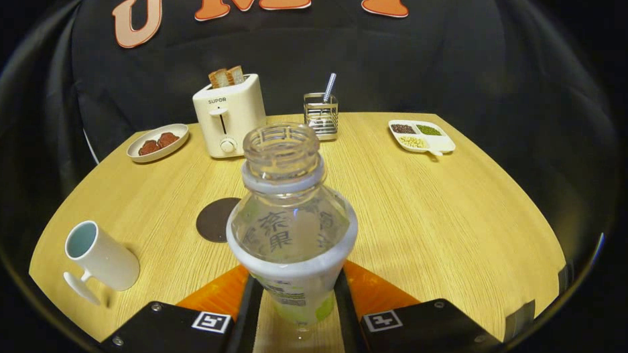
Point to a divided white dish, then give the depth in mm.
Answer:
(421, 135), 471 mm

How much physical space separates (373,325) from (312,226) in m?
0.06

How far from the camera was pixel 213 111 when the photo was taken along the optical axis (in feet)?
1.16

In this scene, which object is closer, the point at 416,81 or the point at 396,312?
the point at 396,312

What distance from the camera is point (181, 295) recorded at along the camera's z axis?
18.5cm

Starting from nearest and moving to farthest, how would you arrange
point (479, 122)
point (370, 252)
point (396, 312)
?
point (396, 312), point (370, 252), point (479, 122)

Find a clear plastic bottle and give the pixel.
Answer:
(291,224)

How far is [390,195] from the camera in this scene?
32.7cm

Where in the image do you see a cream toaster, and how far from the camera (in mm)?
(228, 114), 371 mm

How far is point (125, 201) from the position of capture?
315mm

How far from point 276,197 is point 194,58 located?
723mm

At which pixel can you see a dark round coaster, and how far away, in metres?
(214,220), 0.286 metres

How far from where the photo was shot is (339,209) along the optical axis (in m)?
0.10

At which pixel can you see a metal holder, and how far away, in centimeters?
(321, 115), 47.8 centimeters

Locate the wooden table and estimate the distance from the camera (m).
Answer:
[453, 224], 0.273 m

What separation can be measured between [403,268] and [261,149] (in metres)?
0.23

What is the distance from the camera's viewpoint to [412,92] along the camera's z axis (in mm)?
617

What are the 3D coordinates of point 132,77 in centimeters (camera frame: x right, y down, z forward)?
(-69.2, -43.9, 53.9)

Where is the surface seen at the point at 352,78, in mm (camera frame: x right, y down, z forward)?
(119, -337, 593)

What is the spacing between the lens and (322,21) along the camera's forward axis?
0.47 meters

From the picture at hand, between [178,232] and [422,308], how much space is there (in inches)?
12.34

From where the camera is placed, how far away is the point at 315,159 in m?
0.08

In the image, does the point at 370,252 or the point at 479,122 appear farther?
the point at 479,122
